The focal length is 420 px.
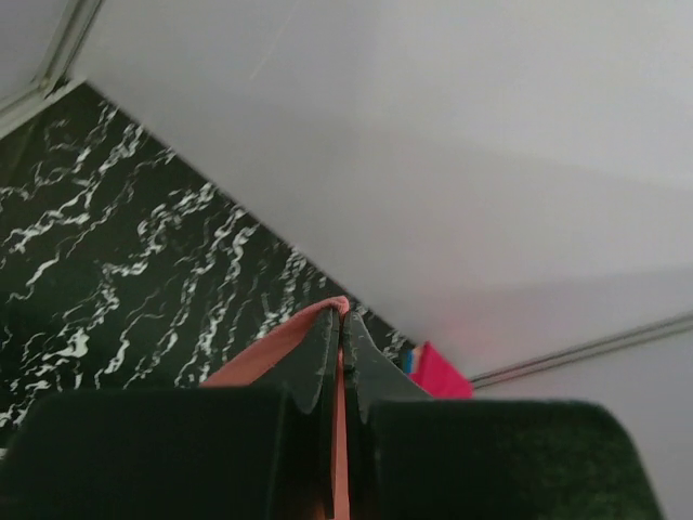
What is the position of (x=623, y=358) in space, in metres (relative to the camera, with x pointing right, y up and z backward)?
(0.642, -0.220, -0.975)

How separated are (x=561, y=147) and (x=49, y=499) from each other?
0.779 meters

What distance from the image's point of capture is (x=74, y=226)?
61.1 centimetres

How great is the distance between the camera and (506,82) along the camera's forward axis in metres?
0.624

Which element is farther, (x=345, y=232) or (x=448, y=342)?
(x=448, y=342)

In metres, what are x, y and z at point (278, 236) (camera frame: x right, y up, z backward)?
(-0.152, 0.060, -0.928)

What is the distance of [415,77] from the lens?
63.9 cm

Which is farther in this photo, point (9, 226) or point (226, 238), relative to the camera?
point (226, 238)

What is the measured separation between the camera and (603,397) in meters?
0.952

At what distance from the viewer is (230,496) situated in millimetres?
29

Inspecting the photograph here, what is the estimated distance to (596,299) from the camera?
92.2 centimetres

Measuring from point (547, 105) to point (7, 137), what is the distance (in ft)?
2.605

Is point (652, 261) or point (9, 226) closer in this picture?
point (9, 226)

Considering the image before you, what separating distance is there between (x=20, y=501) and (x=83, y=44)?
2.800 feet

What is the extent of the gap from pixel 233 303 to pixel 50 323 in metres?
0.287

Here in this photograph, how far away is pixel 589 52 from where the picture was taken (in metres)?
0.579

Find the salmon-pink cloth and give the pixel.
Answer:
(272,352)

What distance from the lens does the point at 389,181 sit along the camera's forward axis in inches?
30.85
